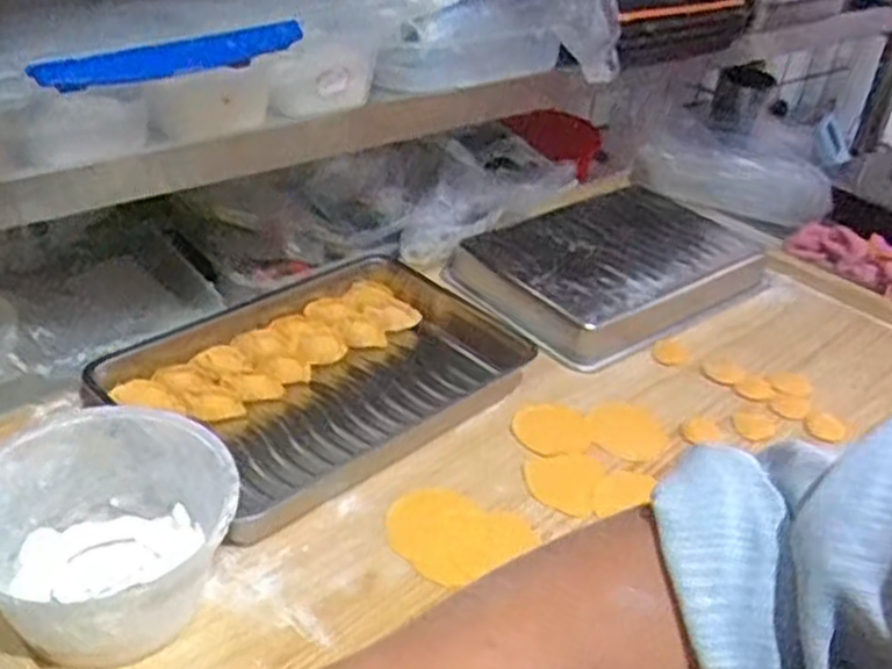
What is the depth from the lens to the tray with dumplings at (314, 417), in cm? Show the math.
Opposite edges: (227, 536), (537, 354)
Actual size across the view ≈ 31.3 cm
Apparent size = √((537 − 227)² + (536 − 354)²) = 359 px
Focal length ≈ 880 px
Depth = focal length × actual size ÷ apparent size = 880 × 31.3 ÷ 359 = 76.7 cm
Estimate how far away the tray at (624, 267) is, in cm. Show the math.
Opposite edges: (444, 277), (766, 258)
Actual size across the view ≈ 35.7 cm
Apparent size = √((766 − 444)² + (277 − 258)²) = 323 px
Depth = focal length × actual size ÷ apparent size = 880 × 35.7 ÷ 323 = 97.3 cm
